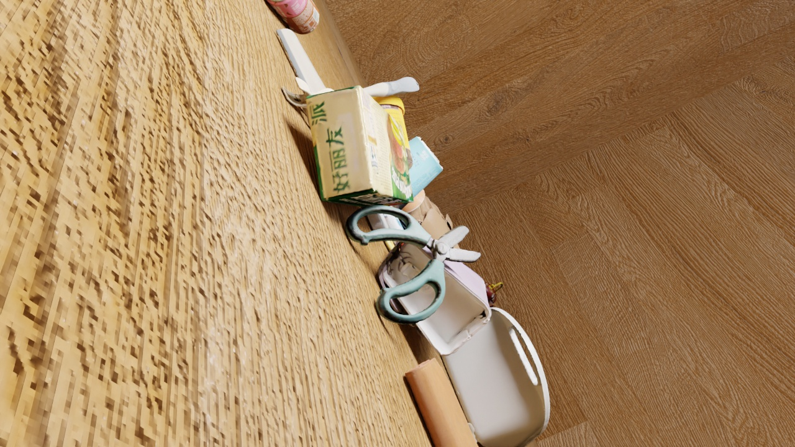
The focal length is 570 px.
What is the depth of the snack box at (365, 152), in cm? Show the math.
Edge pixels: (358, 86), (358, 205)
Actual span ≈ 14.6 cm
Span in pixels = 205 - 86 = 119 px
Depth = focal length × actual span / span in pixels = 570 × 14.6 / 119 = 69.9 cm
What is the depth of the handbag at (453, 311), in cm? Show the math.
Edge pixels: (400, 245), (475, 334)
Actual span ≈ 15.6 cm
Span in pixels = √((475 - 400)² + (334 - 245)²) = 116 px
Depth = focal length × actual span / span in pixels = 570 × 15.6 / 116 = 76.7 cm
